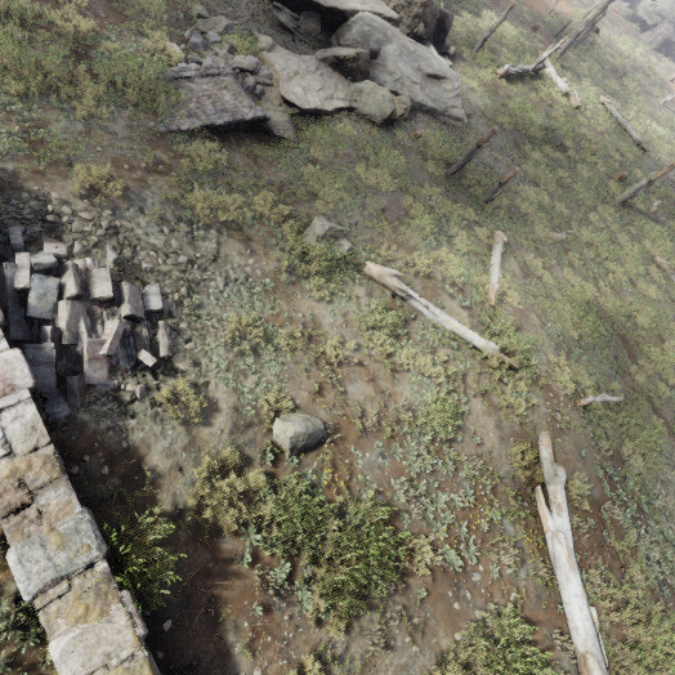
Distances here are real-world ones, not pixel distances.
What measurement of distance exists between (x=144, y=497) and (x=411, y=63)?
1869 centimetres

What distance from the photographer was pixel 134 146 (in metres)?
9.19

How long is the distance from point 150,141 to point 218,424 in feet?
22.9

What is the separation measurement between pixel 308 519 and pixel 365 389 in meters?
3.00

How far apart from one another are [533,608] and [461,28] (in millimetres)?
30664

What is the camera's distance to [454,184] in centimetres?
1546

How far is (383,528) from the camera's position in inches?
301

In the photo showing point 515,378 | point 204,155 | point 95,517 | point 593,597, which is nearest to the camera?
point 95,517

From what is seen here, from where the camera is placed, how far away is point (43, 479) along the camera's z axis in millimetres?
5269

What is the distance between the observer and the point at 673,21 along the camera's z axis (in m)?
56.8

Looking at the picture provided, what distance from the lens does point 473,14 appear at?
91.9ft

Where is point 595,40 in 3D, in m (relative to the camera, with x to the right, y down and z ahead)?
(25.96, -29.94, 40.13)

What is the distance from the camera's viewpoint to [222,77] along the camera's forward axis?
11.6 m

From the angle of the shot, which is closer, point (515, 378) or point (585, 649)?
point (585, 649)

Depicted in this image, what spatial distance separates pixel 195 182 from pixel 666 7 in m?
80.9

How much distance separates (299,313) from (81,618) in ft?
21.1

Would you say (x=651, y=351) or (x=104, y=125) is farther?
(x=651, y=351)

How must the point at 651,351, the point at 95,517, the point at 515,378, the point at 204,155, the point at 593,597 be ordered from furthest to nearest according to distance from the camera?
the point at 651,351 → the point at 515,378 → the point at 204,155 → the point at 593,597 → the point at 95,517

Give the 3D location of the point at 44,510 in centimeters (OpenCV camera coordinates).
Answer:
(-362, 212, 517)

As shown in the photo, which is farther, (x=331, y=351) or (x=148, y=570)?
(x=331, y=351)

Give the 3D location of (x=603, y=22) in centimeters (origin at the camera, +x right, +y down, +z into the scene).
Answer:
(3059, -3632, 4580)

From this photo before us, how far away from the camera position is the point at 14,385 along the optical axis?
5.44 m

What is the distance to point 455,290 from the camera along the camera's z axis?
11.7 metres
